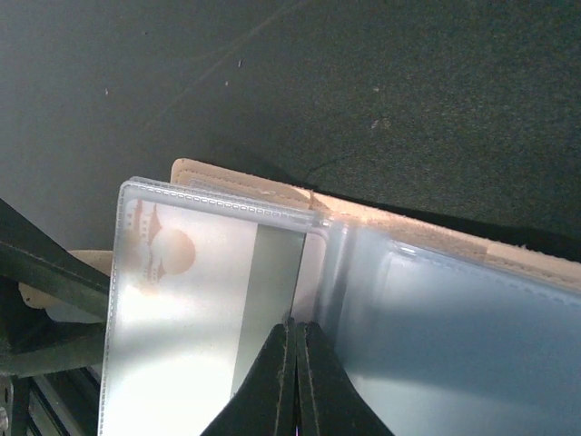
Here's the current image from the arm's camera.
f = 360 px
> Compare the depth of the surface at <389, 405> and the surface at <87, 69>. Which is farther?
Between the surface at <389, 405> and the surface at <87, 69>, the greater distance from the camera belongs to the surface at <87, 69>.
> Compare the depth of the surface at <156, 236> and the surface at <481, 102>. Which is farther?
Between the surface at <156, 236> and the surface at <481, 102>, the greater distance from the camera belongs to the surface at <156, 236>.
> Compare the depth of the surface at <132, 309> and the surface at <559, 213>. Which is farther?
Between the surface at <132, 309> and the surface at <559, 213>, the greater distance from the camera belongs to the surface at <132, 309>.
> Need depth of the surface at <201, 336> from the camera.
The surface at <201, 336> sits 0.095 metres from the camera.
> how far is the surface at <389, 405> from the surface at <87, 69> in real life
The 3D distance between the surface at <87, 69> and the surface at <389, 405> comes to 0.186 metres.
